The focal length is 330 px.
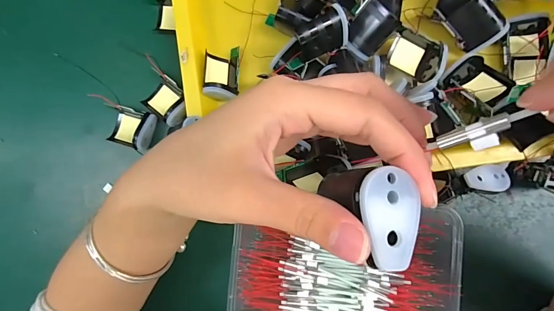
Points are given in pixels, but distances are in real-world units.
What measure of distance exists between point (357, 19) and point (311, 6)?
4.2cm

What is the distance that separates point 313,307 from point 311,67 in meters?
0.196

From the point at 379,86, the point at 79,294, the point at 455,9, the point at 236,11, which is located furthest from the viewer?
the point at 236,11

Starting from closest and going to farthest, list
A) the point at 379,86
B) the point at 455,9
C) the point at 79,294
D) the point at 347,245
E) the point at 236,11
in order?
the point at 347,245 < the point at 379,86 < the point at 79,294 < the point at 455,9 < the point at 236,11

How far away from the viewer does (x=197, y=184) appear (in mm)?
132

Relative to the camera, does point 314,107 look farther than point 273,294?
No

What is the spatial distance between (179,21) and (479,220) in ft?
1.043

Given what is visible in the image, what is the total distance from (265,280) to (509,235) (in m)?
0.207

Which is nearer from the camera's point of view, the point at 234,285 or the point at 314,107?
the point at 314,107

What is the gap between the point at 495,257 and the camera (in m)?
0.297

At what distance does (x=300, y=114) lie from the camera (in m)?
0.129

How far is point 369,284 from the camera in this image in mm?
258

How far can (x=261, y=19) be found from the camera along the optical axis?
31.4 centimetres

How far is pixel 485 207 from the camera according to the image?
297mm

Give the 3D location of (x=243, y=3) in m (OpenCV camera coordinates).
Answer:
(-0.032, -0.148, 0.318)

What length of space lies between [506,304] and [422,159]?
25.3 cm

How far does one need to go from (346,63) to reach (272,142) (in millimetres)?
172

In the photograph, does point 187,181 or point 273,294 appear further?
point 273,294

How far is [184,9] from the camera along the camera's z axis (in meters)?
0.294

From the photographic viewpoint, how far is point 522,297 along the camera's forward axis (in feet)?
0.946

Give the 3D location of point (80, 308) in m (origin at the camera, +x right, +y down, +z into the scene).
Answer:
(-0.137, 0.106, 0.226)

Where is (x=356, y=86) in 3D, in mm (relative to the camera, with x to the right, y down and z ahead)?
(35, -30, 148)

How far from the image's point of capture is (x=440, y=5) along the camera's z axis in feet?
0.938
